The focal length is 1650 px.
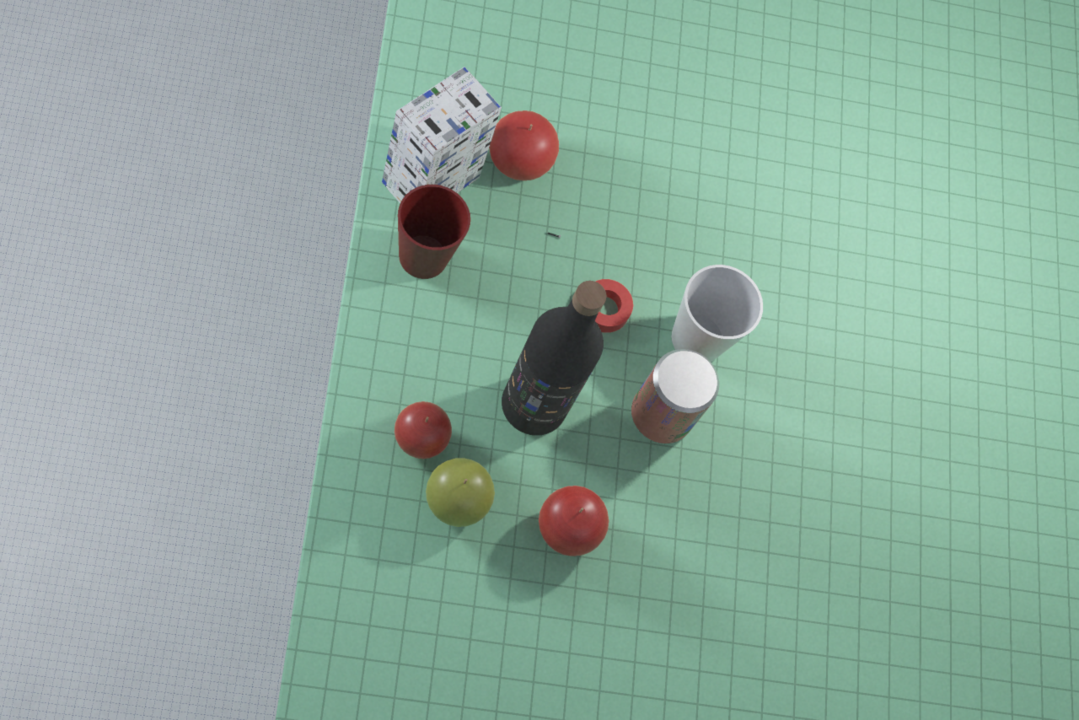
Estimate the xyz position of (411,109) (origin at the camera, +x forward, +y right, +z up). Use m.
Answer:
(1.784, -0.138, 0.271)

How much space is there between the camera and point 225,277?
285.4cm

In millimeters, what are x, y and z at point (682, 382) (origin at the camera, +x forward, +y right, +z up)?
(1783, 154, -24)

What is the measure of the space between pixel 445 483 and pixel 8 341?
127.9cm

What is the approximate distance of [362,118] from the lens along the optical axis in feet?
9.910

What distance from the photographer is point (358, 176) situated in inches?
117.10

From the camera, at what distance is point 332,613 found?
1.730m

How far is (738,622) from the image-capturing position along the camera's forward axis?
1809mm

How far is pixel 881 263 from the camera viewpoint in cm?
201.4

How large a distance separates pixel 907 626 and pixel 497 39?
2.801ft

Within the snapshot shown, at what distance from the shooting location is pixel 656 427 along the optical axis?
183.3 cm

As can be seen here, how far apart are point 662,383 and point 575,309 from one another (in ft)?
0.707

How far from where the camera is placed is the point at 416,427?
176.5cm

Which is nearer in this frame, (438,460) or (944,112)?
(438,460)

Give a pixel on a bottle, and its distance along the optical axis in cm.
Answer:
(555, 363), 166.9 cm

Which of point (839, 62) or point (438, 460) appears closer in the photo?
point (438, 460)

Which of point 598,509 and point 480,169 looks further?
point 480,169

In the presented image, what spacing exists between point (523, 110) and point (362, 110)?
1.080 metres
